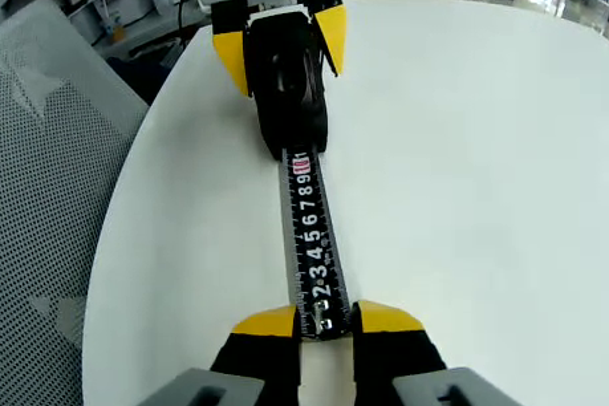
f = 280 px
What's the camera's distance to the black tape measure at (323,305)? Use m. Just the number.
0.111
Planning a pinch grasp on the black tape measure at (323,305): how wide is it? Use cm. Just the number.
2.2
